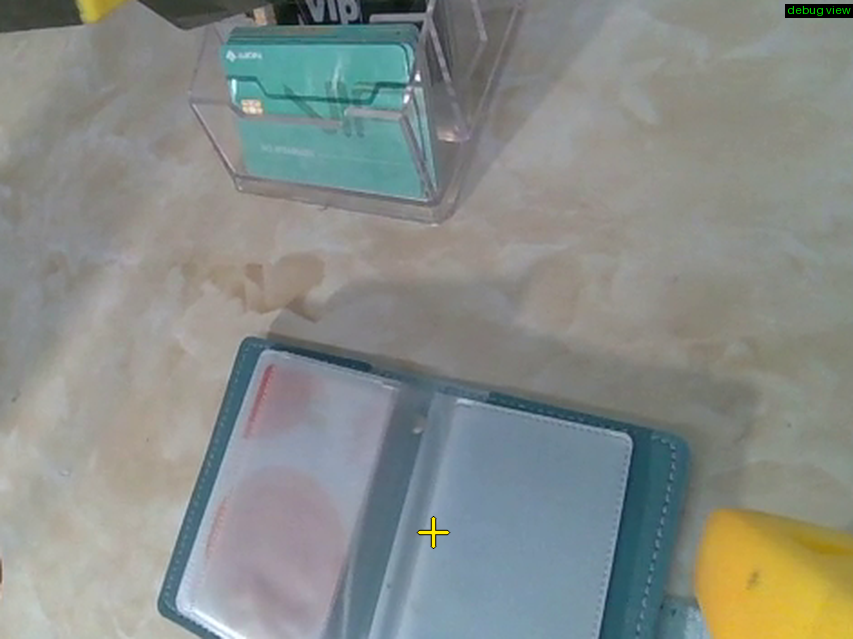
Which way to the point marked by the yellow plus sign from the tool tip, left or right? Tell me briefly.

Confirmed: right.

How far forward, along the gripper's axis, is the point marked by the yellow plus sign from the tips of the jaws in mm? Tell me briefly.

Approximately 87 mm.

